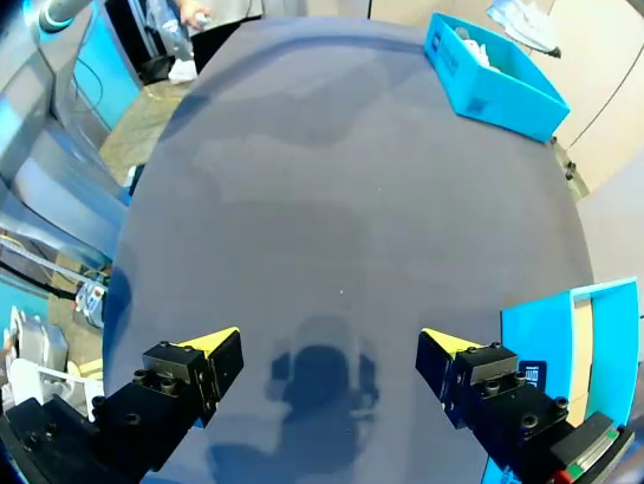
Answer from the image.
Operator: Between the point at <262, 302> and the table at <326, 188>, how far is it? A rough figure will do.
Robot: 19cm
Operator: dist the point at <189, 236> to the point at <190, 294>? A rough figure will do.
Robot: 9cm
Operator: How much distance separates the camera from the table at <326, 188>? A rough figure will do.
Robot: 37cm
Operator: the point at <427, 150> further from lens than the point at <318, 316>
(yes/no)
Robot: yes
